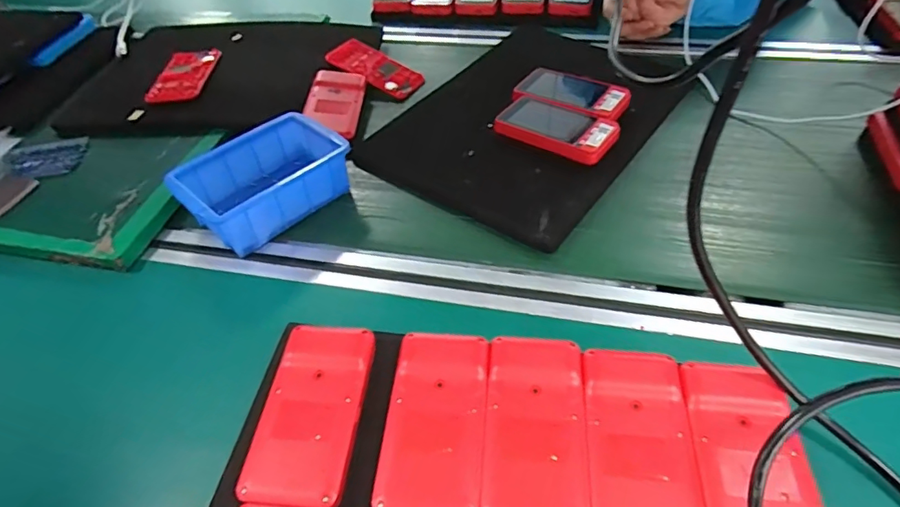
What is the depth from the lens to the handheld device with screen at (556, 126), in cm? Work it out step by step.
Opposite edges: (497, 115), (611, 147)
Physical span parallel to the image plane ~ 12.5 cm
Apparent span = sqrt((611 - 497)**2 + (147 - 115)**2) = 118 px
Focal length ~ 500 px
Distance = focal length * physical span / apparent span = 500 * 12.5 / 118 = 53.0 cm
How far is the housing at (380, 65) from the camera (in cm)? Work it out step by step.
Opposite edges: (334, 48), (416, 91)
Physical span parallel to the image plane ~ 11.8 cm
Apparent span = sqrt((416 - 334)**2 + (91 - 48)**2) = 93 px
Distance = focal length * physical span / apparent span = 500 * 11.8 / 93 = 63.4 cm
